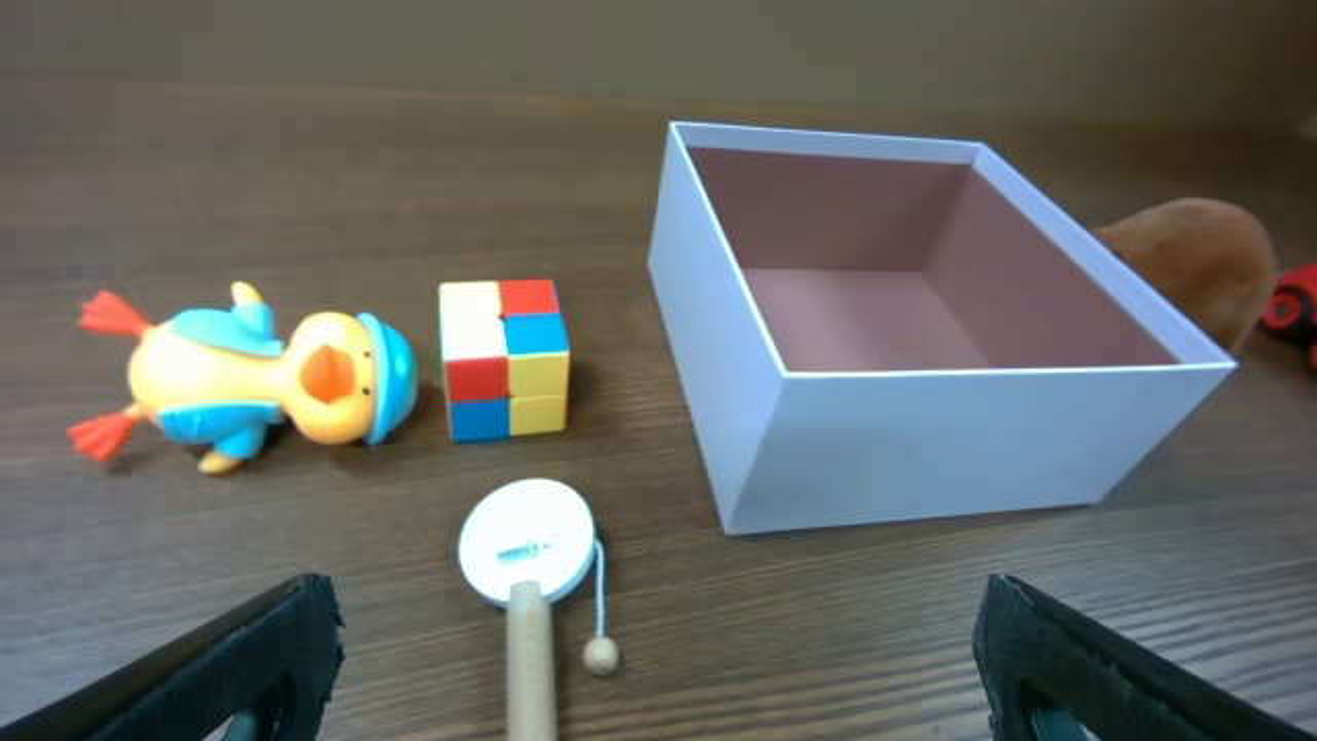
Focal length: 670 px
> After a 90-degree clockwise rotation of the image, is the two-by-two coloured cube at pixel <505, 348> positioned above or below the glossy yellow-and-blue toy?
below
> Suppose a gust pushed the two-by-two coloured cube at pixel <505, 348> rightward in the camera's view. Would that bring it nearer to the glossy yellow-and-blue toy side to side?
no
